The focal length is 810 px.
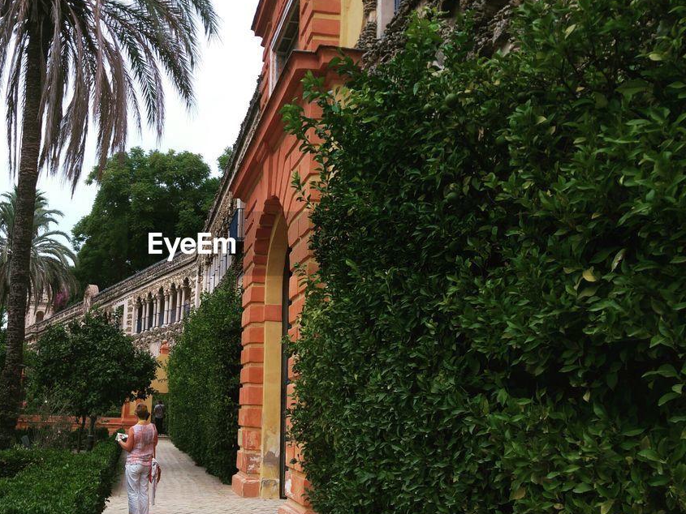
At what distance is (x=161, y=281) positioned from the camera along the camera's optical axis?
45.0 metres

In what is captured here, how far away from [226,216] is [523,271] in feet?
80.7

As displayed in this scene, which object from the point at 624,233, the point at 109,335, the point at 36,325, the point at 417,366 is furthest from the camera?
the point at 36,325

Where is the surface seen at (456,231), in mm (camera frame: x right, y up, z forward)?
(613, 139, 4431)

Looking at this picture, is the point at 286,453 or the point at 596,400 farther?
the point at 286,453

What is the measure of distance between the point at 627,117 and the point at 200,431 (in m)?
19.3

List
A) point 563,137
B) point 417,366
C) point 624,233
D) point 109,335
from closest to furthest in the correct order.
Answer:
point 624,233, point 563,137, point 417,366, point 109,335

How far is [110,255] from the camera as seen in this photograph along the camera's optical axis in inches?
2369

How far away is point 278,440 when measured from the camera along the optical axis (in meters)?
14.1

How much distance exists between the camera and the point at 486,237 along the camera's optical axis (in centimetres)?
426

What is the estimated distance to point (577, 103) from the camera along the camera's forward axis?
3.37 meters

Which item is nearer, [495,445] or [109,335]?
[495,445]

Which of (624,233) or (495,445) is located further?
(495,445)

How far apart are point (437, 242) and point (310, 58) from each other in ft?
19.3

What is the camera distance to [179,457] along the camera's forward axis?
25129mm

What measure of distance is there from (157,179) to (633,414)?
183 feet

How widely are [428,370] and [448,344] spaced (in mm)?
279

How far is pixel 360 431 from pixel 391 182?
1.74m

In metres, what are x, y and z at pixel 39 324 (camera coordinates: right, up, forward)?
(-25.63, -5.74, 66.58)

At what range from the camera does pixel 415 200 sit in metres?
4.85

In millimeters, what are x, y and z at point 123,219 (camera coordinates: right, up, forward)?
(-15865, 2729, 57413)

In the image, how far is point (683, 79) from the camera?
288 cm

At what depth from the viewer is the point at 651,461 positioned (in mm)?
2757
